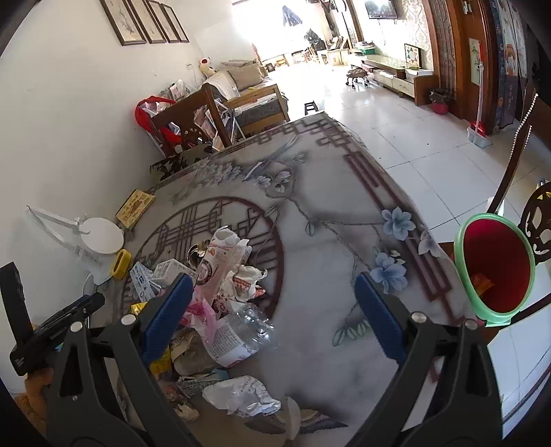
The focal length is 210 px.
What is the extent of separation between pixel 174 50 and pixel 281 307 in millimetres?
2653

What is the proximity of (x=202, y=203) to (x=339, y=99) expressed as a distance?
2.616 m

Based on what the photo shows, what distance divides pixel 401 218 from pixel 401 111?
87.64 inches

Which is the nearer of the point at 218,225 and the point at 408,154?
the point at 218,225

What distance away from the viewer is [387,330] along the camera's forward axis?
0.069 m

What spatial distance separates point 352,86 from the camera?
102.68 inches

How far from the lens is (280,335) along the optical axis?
0.258 meters

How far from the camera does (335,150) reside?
474 mm

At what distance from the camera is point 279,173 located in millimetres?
487

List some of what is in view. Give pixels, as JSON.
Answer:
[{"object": "crushed clear bottle", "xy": [238, 334]}]

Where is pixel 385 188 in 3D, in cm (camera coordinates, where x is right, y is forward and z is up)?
(20.7, 35.1, 5.0)

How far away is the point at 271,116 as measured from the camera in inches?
80.02

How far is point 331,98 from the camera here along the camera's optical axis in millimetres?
2511

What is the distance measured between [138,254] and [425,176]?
5.406 feet

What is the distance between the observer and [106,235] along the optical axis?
0.513 m

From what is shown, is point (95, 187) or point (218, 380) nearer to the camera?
point (218, 380)

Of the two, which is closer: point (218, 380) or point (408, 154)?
point (218, 380)

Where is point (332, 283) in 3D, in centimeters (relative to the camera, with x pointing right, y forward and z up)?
(8.4, 28.3, -9.5)
